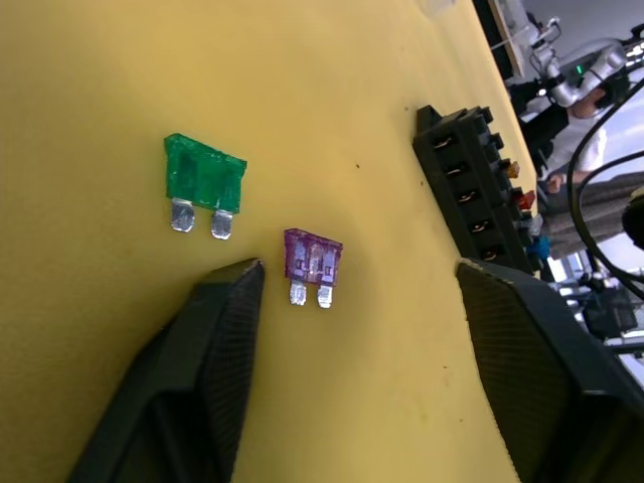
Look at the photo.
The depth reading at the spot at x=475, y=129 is 18 cm.
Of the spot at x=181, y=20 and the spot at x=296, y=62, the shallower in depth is the spot at x=181, y=20.
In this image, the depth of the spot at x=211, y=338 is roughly 6 cm.
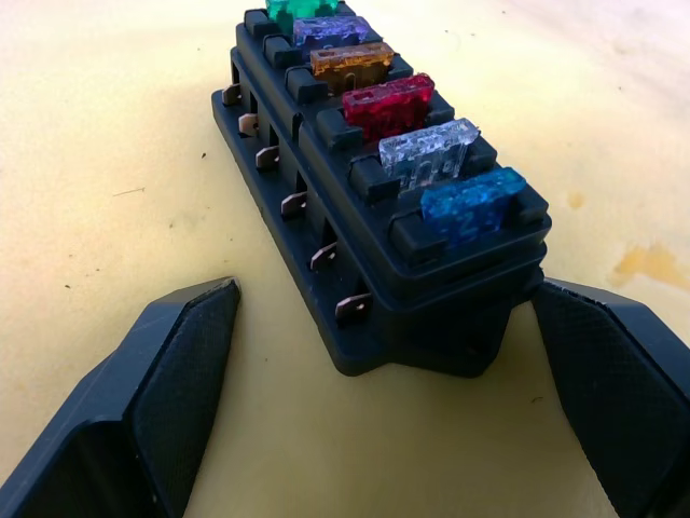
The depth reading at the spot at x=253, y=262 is 11 cm.
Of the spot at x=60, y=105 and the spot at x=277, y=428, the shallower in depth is the spot at x=277, y=428.
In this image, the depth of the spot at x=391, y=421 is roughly 9 cm.
